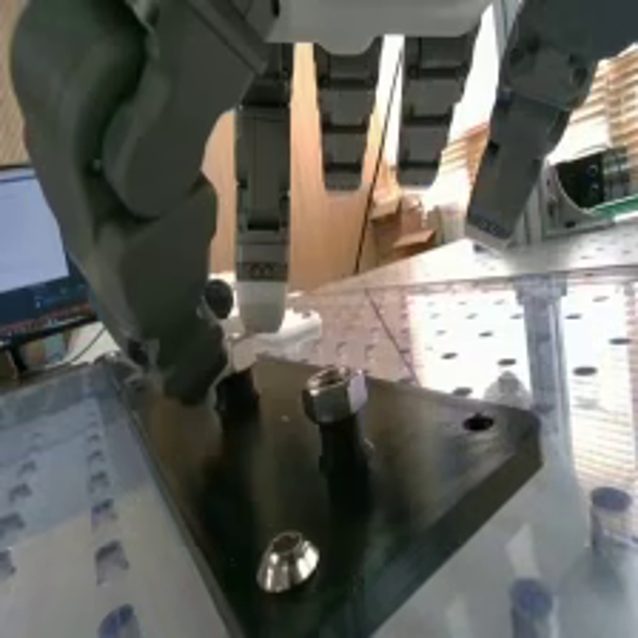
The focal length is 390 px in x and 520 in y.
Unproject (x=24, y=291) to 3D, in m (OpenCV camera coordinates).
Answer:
(-0.695, -0.045, 0.899)

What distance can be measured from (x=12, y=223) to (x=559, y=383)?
113.5 centimetres

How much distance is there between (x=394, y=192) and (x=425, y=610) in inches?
140.95

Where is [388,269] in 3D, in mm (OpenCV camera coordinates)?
(98, -55, 583)

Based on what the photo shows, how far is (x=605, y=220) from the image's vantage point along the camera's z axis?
0.391 meters

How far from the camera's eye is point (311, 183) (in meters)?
3.109

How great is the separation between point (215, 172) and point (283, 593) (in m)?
2.761

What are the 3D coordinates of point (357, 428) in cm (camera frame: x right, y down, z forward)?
(0.8, 1.9, 8.9)

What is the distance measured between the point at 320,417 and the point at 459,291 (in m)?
0.211

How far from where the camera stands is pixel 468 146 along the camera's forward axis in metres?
2.956

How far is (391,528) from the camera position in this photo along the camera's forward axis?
6.6cm

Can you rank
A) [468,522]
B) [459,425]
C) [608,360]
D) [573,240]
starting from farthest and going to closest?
[573,240] → [608,360] → [459,425] → [468,522]

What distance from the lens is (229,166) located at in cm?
267.2

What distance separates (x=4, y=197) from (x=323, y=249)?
93.96 inches

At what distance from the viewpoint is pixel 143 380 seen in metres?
0.227

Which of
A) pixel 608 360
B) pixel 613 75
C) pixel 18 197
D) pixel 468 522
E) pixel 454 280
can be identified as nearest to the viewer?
pixel 468 522

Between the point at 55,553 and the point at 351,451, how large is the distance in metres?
0.078

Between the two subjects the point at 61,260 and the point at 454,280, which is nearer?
the point at 454,280

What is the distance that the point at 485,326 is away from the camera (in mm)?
180

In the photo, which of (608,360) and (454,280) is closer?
(608,360)

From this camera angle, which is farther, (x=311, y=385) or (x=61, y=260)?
(x=61, y=260)

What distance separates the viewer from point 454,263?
1.460 feet

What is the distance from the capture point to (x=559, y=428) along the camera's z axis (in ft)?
0.301
